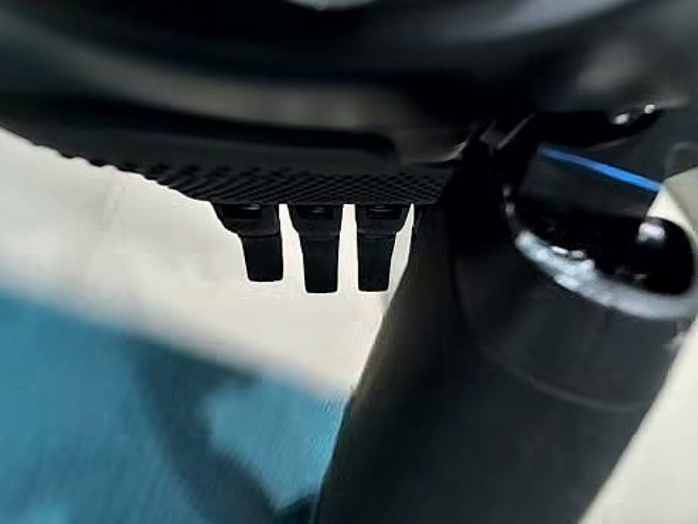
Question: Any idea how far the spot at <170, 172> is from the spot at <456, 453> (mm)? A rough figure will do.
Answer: It's about 63 mm.

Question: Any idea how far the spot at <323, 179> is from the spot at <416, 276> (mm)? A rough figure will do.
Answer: It's about 24 mm.

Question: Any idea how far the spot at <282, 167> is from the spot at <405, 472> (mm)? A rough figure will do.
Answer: It's about 53 mm.

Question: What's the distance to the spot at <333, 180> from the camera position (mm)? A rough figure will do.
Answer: Looks like 75 mm.

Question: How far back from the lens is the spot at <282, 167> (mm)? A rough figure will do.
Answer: 73 mm or so.

